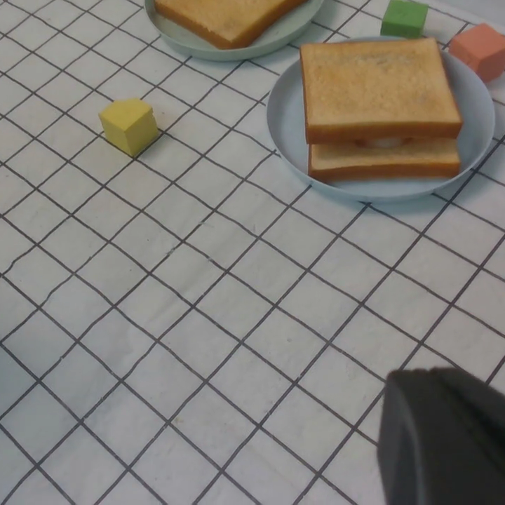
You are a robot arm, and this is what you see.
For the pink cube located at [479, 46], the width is 0.048 metres.
